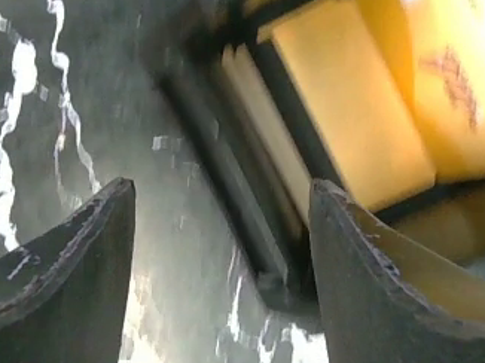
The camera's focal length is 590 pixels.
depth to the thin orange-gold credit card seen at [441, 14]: 20.9 cm
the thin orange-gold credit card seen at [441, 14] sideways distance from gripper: Right by 7.8 cm
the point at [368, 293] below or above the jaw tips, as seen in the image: Below
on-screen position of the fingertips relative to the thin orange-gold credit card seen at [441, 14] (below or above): Below
